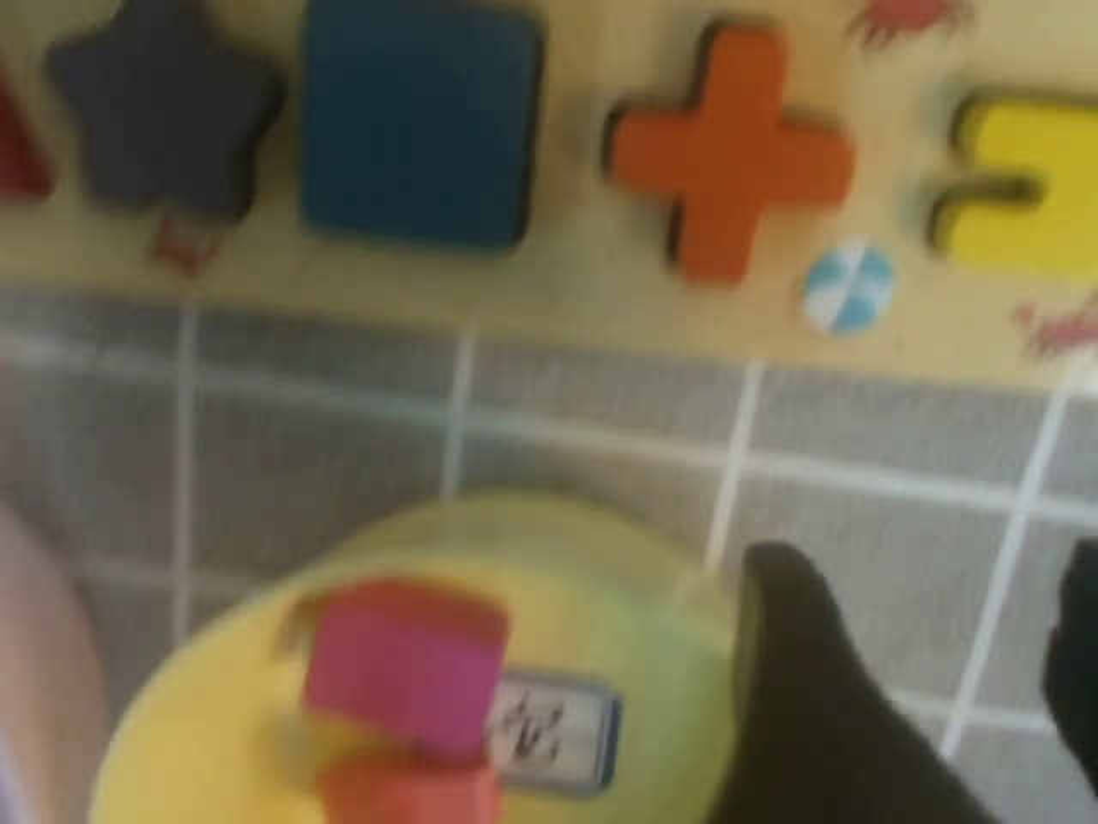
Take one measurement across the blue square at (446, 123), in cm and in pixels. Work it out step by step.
Physical size ≈ 3.5 cm
Opposite edges: (301, 113), (535, 130)
Size in pixels = √((535 - 301)² + (130 - 113)²) = 235 px
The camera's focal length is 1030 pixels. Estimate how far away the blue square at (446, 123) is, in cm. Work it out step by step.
Depth = focal length × physical size / size in pixels = 1030 × 3.5 / 235 = 15.3 cm
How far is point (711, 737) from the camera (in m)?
0.19
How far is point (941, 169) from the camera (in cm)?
15.6
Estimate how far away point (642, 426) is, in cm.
17.8
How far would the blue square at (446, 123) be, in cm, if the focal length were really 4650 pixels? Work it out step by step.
Depth = focal length × physical size / size in pixels = 4650 × 3.5 / 235 = 69.3 cm
